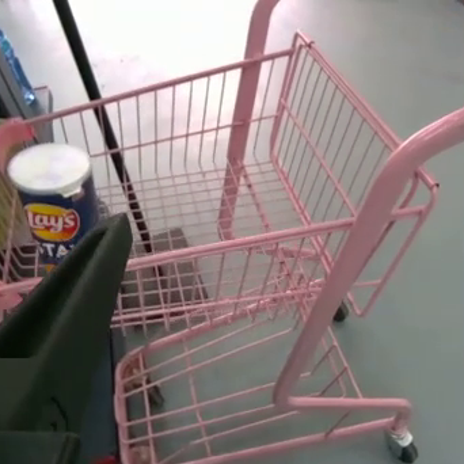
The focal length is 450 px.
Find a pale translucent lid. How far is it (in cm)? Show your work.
Location: (48, 168)
Endpoints: (7, 170), (90, 170)
Size in the image = 90 - 7 = 83 px
Actual size ~ 6.9 cm
Depth = focal length * actual size / size in the image = 450 * 6.9 / 83 = 37.4 cm
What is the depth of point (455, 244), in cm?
141.1
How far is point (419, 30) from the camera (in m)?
2.484
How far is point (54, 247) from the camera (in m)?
0.429
